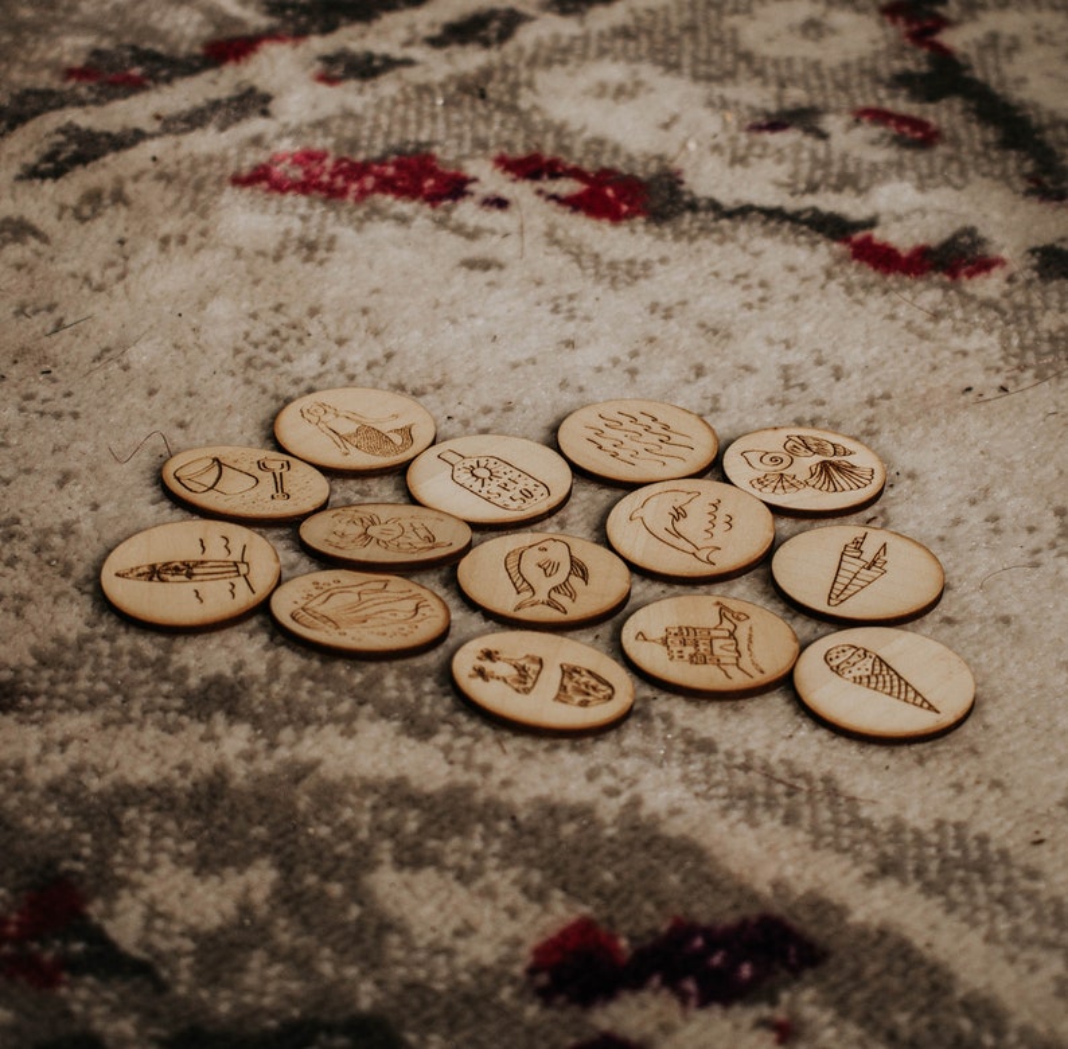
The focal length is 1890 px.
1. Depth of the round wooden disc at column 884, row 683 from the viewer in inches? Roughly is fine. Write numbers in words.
Sixteen inches.
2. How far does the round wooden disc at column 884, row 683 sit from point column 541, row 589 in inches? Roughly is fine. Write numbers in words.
Three inches.
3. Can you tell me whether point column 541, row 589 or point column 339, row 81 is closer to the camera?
Point column 541, row 589.
